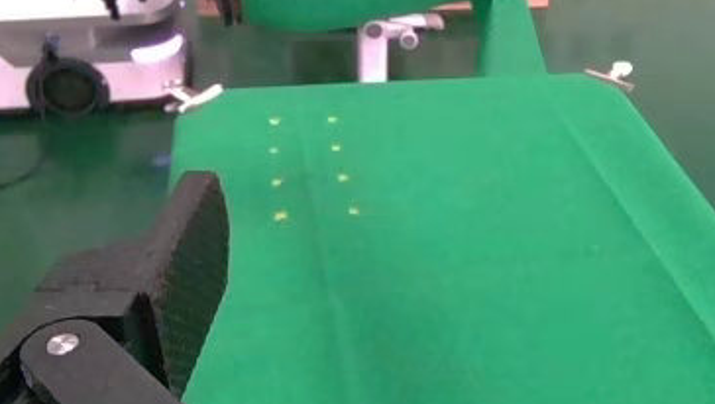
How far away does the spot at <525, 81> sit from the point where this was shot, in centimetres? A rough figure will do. 111 centimetres
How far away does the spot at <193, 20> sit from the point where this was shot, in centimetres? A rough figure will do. 213 centimetres
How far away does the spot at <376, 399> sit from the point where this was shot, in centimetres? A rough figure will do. 72 centimetres
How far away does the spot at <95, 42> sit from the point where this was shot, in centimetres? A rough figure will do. 177 centimetres
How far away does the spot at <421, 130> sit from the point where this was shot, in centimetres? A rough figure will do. 103 centimetres
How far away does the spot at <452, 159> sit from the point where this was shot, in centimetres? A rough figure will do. 98 centimetres
